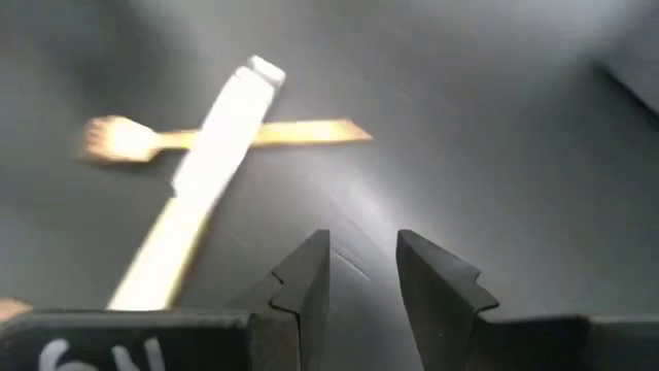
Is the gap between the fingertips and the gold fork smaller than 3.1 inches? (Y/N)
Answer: N
